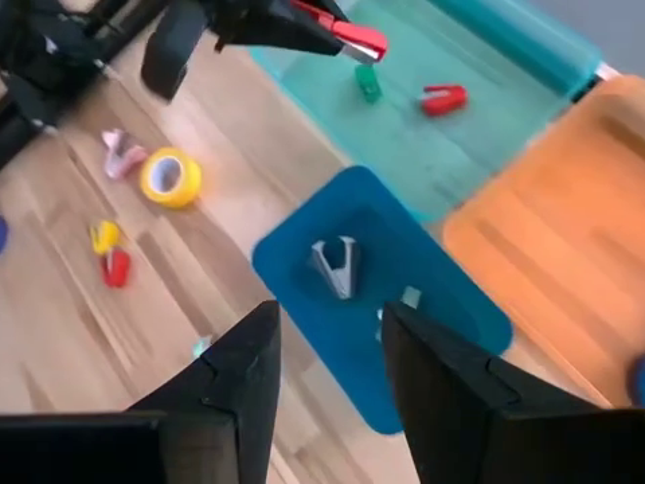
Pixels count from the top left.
Along the gripper's pointing direction, the yellow roll at [172, 170] lies ahead of the fingertips by 394 millimetres.
To be in line with the orange tray at [581, 239], the fingertips should slide 228 millimetres to the right.
The remaining forward travel before the fingers are even with the orange tray at [581, 239] is 244 millimetres.
